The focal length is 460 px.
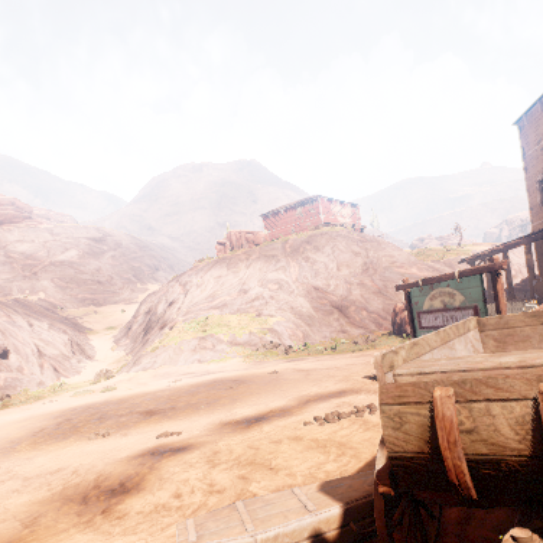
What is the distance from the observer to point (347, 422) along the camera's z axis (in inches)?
290

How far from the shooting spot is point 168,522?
4.71 metres

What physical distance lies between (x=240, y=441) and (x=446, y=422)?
5.52 meters

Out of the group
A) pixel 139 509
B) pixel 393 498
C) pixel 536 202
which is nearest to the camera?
pixel 393 498

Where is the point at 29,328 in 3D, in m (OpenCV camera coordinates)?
(-16.79, 4.22, 32.66)

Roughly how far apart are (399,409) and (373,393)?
25.7ft

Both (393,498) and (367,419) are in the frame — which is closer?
(393,498)

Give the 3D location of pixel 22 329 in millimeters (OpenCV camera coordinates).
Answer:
(-16815, 4203, 31761)

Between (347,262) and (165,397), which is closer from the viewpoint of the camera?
(165,397)

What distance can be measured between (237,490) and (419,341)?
2.91 m

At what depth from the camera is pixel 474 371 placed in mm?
2604

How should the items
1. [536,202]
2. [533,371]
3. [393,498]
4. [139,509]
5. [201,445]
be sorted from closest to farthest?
[533,371] → [393,498] → [139,509] → [201,445] → [536,202]

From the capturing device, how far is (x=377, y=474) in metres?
2.43

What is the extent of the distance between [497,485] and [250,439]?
5.47 m

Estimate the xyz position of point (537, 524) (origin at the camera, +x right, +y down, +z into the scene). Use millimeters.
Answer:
(1377, 1309, 2158)

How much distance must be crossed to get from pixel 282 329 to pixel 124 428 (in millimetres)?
16515

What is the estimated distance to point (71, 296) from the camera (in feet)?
185

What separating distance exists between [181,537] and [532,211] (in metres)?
29.8

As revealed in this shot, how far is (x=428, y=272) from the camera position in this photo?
34.9 metres

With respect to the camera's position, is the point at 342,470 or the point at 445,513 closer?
the point at 445,513

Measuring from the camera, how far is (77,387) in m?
25.7

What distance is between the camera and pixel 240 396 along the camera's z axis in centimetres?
1270

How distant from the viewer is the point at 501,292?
296 inches
